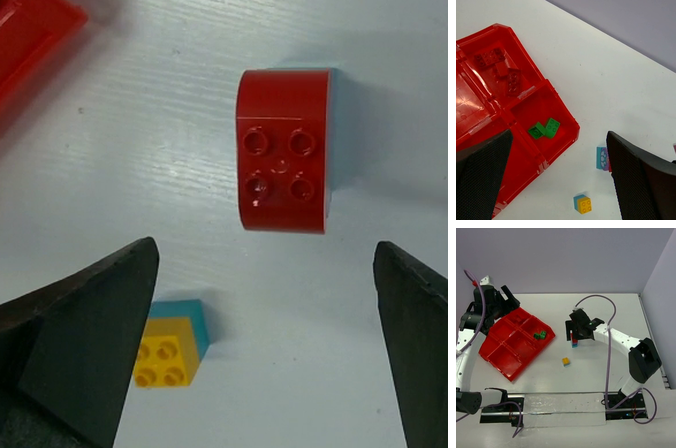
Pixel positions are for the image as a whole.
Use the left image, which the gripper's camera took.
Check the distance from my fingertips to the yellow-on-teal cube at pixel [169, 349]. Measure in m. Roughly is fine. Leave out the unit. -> 0.12
